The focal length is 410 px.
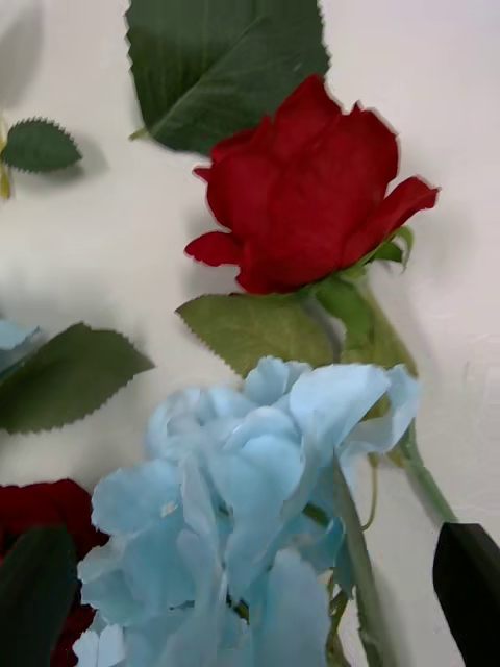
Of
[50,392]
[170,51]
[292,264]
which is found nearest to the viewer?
[292,264]

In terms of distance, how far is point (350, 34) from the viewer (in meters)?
0.19

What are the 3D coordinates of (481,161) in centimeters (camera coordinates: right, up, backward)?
(10.5, 7.7, -18.0)

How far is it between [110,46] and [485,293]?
0.22 m

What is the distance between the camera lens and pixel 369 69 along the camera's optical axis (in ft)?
0.62

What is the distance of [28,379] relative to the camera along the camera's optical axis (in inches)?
7.59

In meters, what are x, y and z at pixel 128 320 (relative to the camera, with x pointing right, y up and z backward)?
(-0.058, 0.007, -0.203)

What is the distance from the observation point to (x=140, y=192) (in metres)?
0.21

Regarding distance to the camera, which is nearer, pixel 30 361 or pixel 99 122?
pixel 30 361

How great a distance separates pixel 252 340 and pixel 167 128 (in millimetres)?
110

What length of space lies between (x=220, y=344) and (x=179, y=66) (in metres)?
0.12

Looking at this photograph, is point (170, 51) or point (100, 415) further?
point (100, 415)

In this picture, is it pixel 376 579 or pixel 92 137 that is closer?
pixel 376 579

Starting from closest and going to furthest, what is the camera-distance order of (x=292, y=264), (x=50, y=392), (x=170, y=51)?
(x=292, y=264) → (x=170, y=51) → (x=50, y=392)

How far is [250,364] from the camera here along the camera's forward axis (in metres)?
0.19

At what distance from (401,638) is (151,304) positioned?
0.19 metres

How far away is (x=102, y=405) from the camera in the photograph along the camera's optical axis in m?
0.20

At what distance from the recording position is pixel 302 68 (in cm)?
18.6

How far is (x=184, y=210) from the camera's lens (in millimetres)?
201

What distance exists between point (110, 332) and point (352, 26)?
0.18 meters

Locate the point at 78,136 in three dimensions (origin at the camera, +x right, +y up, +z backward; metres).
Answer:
(-0.087, 0.104, -0.213)

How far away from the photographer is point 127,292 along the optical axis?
20.4 centimetres

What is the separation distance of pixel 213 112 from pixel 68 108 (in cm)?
8.5
